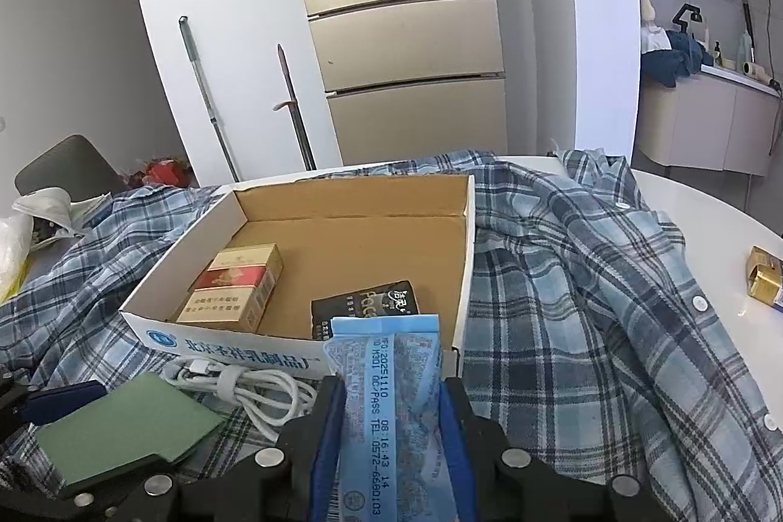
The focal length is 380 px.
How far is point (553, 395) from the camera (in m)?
0.18
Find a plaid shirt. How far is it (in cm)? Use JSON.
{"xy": [602, 371], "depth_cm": 18.5}
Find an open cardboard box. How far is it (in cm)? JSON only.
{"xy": [468, 250], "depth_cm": 22.0}
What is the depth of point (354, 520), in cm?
9.3
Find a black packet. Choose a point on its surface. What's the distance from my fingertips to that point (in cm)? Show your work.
Where the fingertips would meet: at (389, 394), depth ≈ 12.9 cm
Black packet: at (367, 301), depth ≈ 22.6 cm
Forward = object depth − fingertip depth = 22.6 − 12.9 = 9.7 cm
Right of the fingertips ≈ -1.3 cm
Down from the fingertips ≈ -3.0 cm
Straight-line distance = √(forward² + right² + down²) = √(9.7² + (-1.3)² + (-3.0)²) = 10.2 cm
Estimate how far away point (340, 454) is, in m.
0.10
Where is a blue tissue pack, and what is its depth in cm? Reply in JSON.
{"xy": [389, 420], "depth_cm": 10.4}
